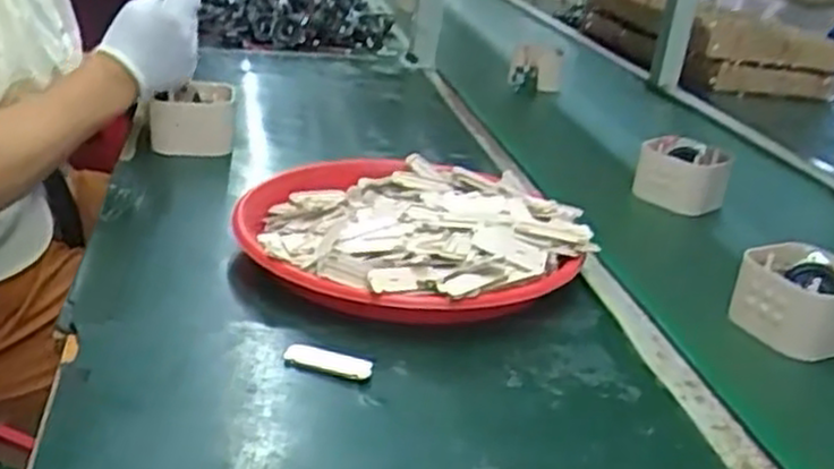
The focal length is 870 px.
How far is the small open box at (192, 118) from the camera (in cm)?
95.6
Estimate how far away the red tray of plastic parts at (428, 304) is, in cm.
75.2
